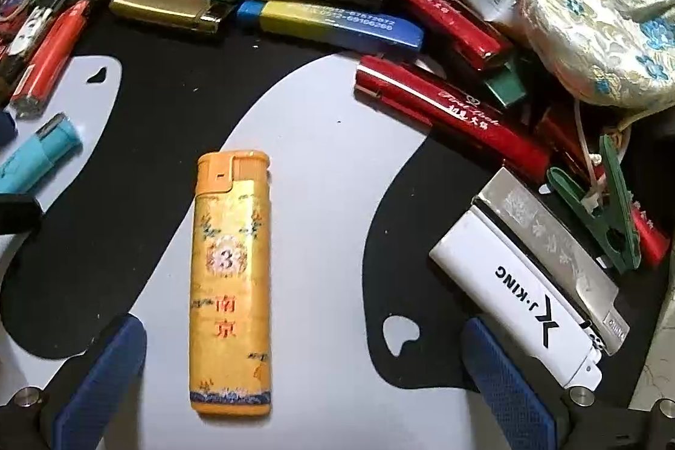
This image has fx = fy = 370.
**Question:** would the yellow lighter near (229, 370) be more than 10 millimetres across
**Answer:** yes

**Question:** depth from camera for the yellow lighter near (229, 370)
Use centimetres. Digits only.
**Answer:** 9.6

